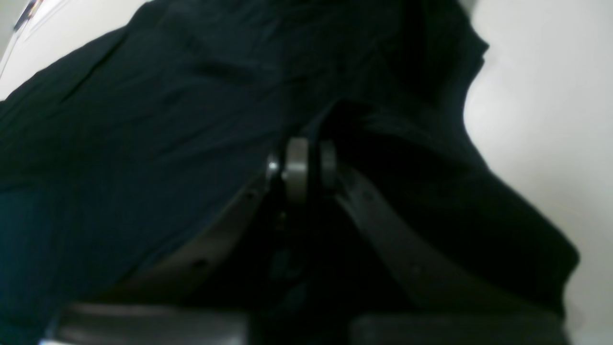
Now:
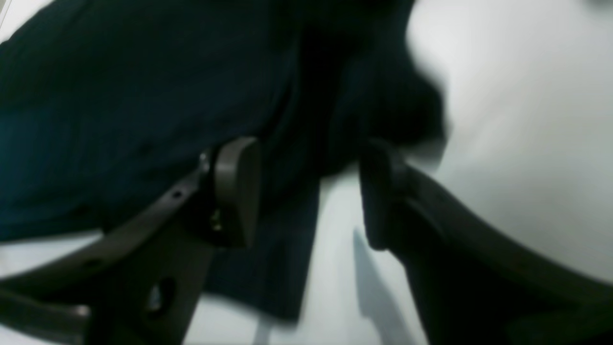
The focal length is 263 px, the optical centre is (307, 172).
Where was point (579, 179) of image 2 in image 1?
out of view
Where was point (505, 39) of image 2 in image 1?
[607, 178]
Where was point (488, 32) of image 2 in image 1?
[580, 167]
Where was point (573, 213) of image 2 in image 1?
out of view
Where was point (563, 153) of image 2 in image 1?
out of view
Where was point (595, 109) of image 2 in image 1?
out of view
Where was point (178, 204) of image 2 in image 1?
on the gripper
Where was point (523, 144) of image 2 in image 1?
out of view
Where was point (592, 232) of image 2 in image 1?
out of view
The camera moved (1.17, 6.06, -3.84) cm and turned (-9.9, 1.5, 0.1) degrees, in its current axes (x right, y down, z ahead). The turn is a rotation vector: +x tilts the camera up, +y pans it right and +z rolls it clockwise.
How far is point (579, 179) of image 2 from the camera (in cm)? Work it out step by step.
Match in image 1: out of view, so can't triangulate
Depth ≈ 13.1 cm
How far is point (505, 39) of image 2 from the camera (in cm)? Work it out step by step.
Match in image 1: (607, 178)
Lens distortion: too large to triangulate
Depth ≈ 15.2 cm
